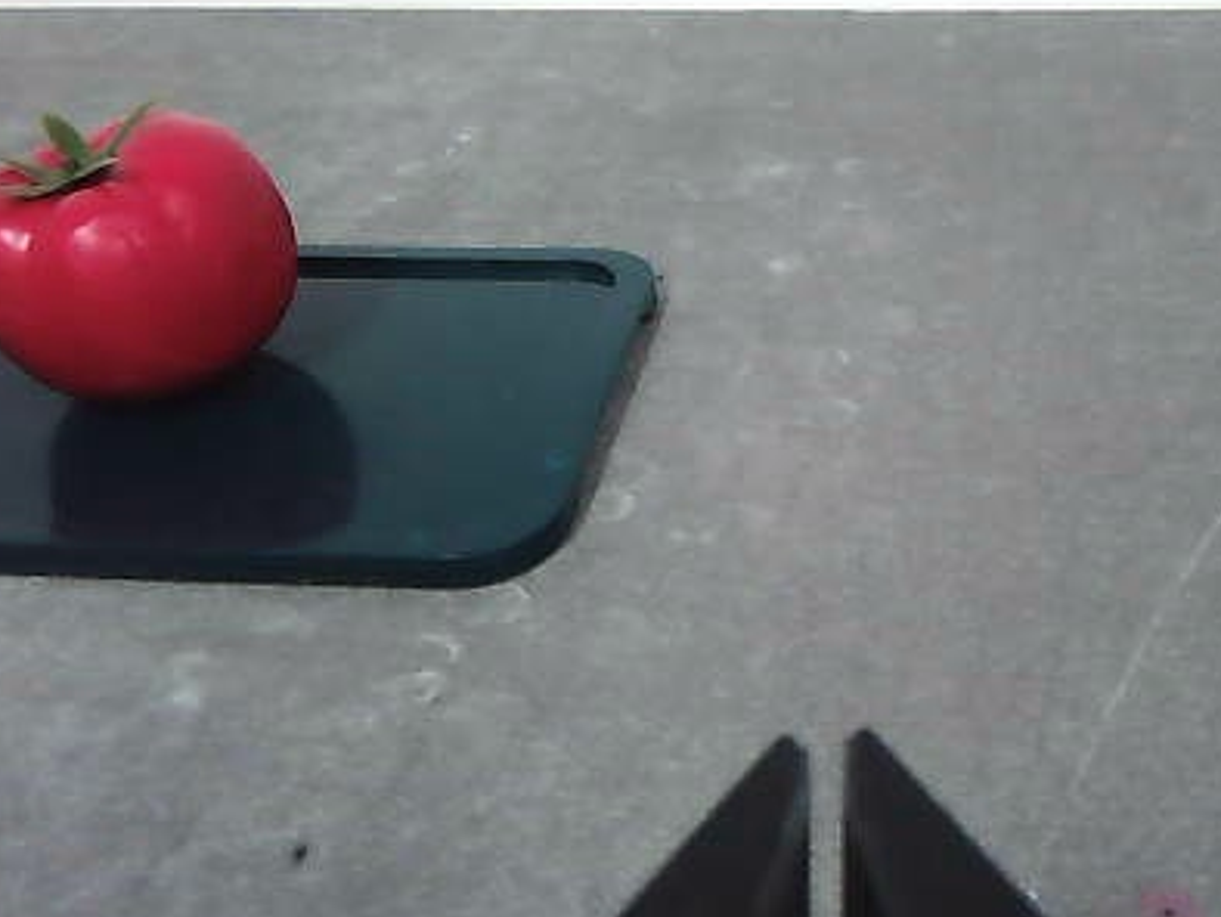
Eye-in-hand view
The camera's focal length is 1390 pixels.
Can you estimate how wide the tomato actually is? around 0.080 meters
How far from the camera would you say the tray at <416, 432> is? around 0.373 meters
